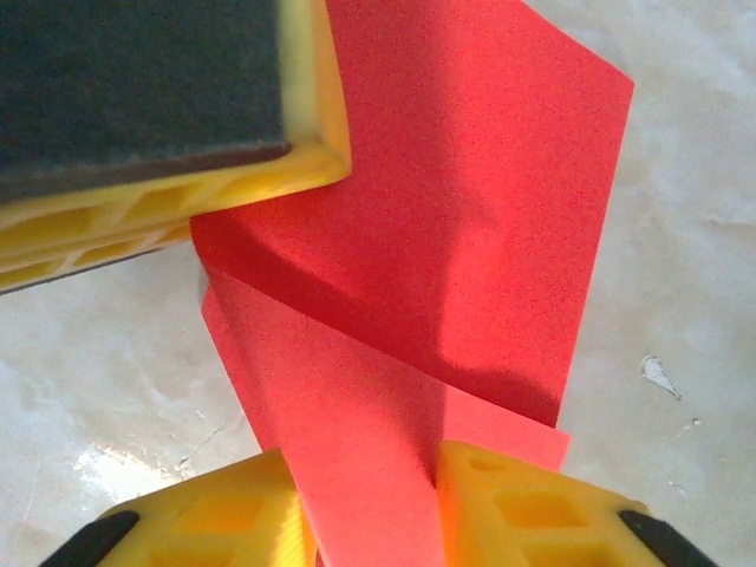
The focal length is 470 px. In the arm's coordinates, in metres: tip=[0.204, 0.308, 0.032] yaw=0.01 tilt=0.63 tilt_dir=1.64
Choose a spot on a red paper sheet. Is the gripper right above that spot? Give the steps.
Red paper sheet: at (447, 256)
Spot straight below the gripper: (381, 464)
Gap right in the image ~ 0.015 m
Gap up in the image ~ 0.047 m
Image right, in the arm's axes = (cos(yaw), sin(yaw)) = (cos(0.01), sin(0.01)) = (1.000, 0.010)
Image up, in the arm's axes = (-sin(yaw), cos(yaw)) = (-0.010, 1.000)
Move = gap right * image right + gap up * image up = 0.015 * (1.000, 0.010) + 0.047 * (-0.010, 1.000) = (0.015, 0.047) m
Goal = tip + move = (0.204, 0.308) + (0.015, 0.047) = (0.219, 0.355) m
Distance to move = sqrt(0.015**2 + 0.047**2) = 0.049 m
Lined up (within 0.02 m)? 0.049 >= 0.02, so no
